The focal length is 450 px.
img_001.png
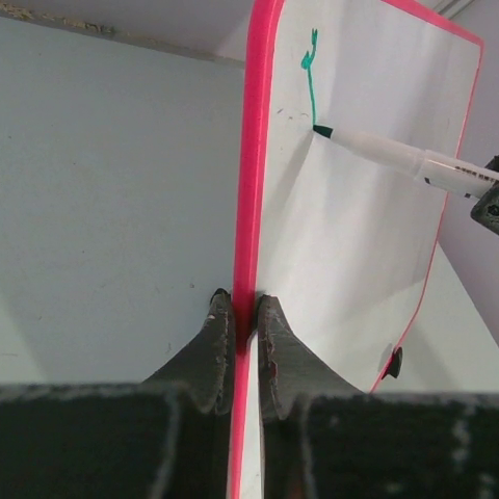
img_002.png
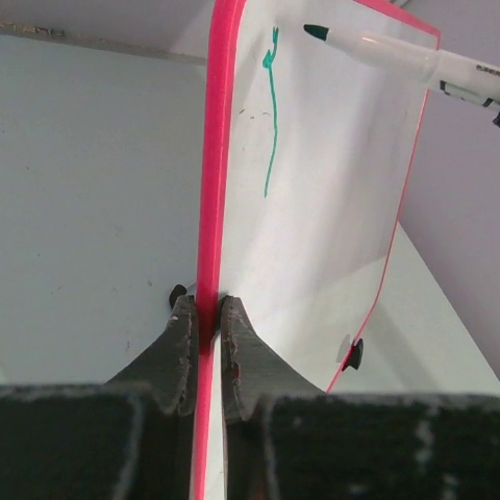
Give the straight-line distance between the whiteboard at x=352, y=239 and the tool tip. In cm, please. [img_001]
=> 8.2
